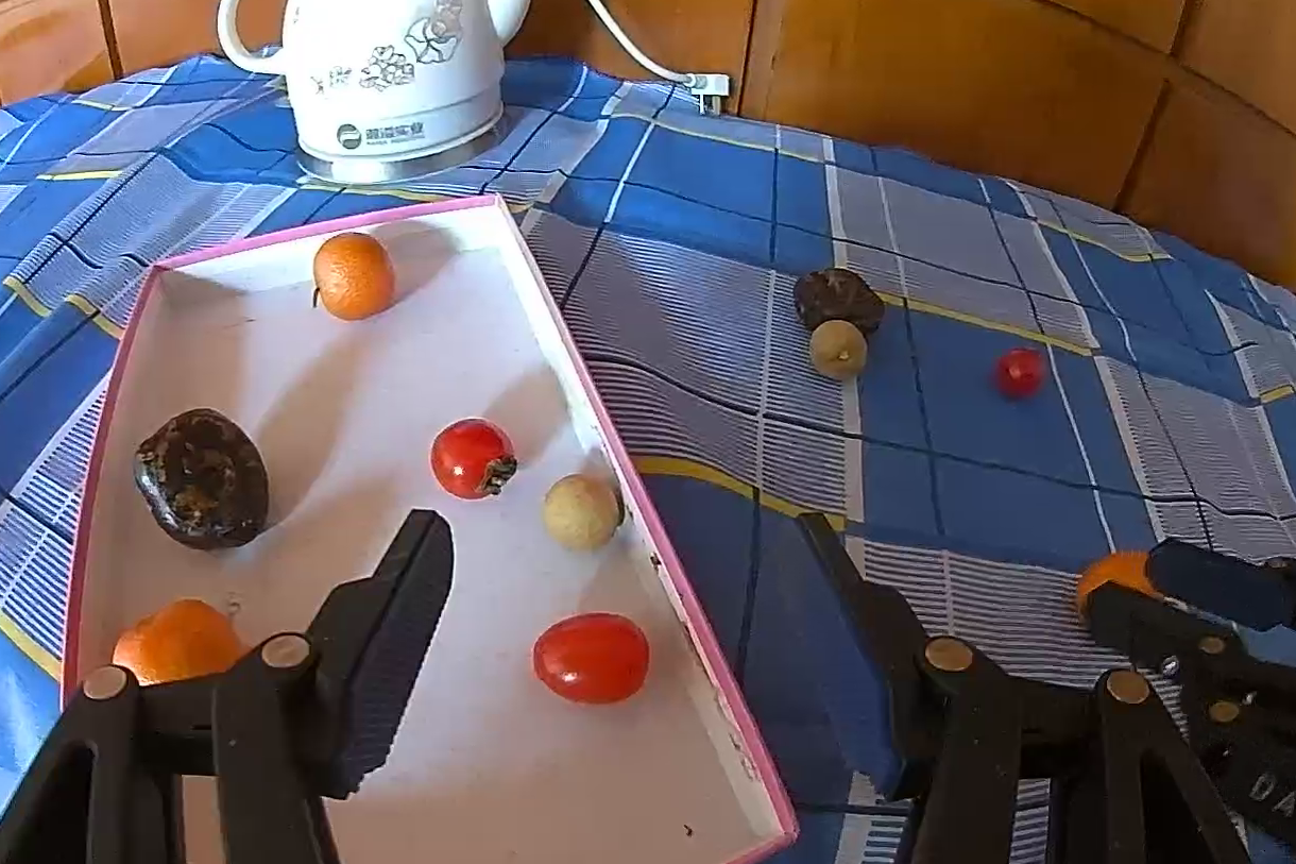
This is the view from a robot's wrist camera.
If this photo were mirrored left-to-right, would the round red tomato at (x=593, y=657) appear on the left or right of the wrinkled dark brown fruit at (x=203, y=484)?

left

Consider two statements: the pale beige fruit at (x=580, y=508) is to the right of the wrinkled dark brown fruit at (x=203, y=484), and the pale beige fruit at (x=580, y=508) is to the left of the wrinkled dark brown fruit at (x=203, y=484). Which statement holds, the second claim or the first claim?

the first claim

